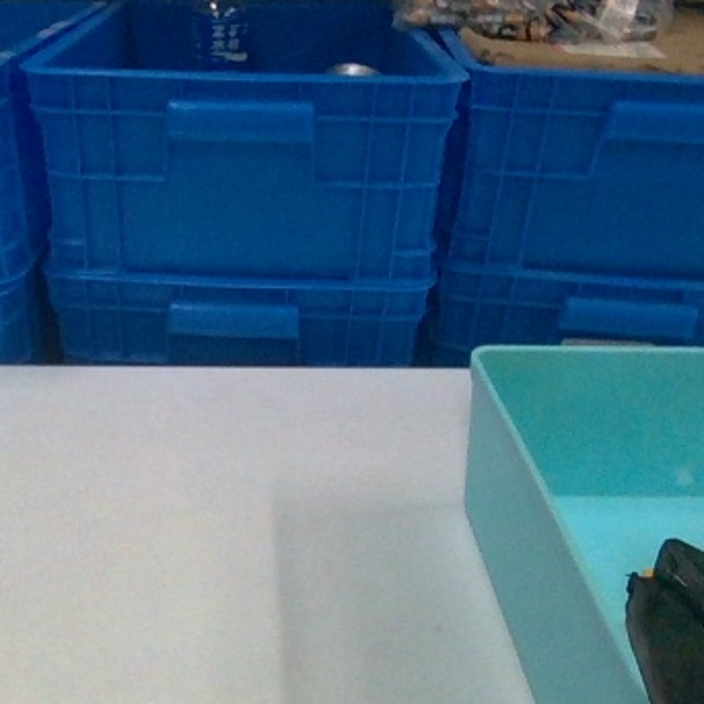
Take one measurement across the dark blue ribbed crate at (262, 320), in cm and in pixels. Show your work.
True size ≈ 29.3 cm
Edges: (57, 314), (417, 326)
Apparent size = √((417 − 57)² + (326 − 314)²) = 360 px
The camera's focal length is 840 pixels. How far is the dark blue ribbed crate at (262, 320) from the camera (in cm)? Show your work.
Distance from the camera = focal length × true size / apparent size = 840 × 29.3 / 360 = 68.4 cm
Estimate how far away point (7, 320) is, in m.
0.642
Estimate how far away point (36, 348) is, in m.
0.690
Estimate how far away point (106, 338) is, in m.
0.692
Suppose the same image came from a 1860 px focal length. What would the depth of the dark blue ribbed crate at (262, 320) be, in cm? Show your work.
Distance from the camera = focal length × true size / apparent size = 1860 × 29.3 / 360 = 151.4 cm
